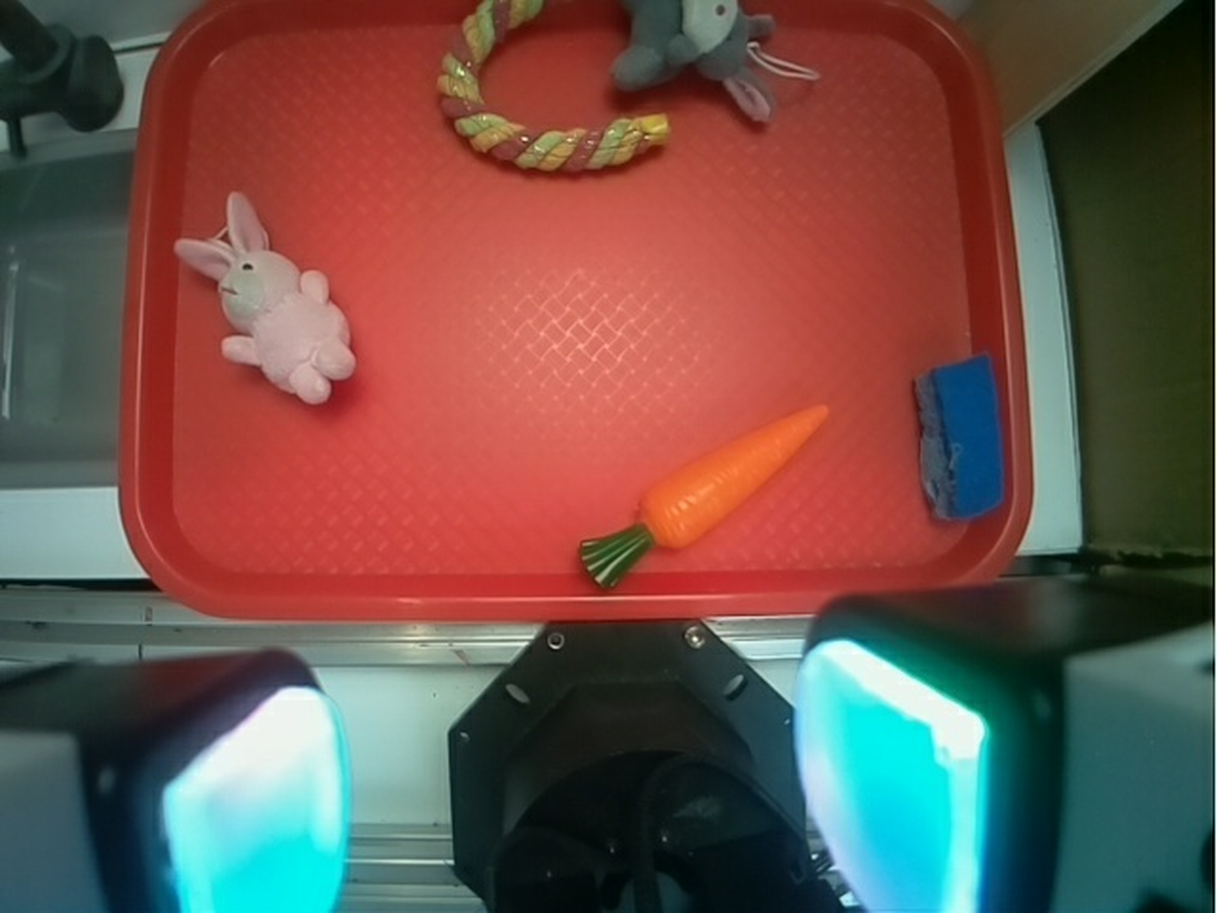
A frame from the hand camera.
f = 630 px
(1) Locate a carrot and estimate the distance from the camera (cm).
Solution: <708, 499>, 26.3 cm
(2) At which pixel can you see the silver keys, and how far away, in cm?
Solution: not in frame
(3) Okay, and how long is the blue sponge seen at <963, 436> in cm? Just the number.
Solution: 6.7
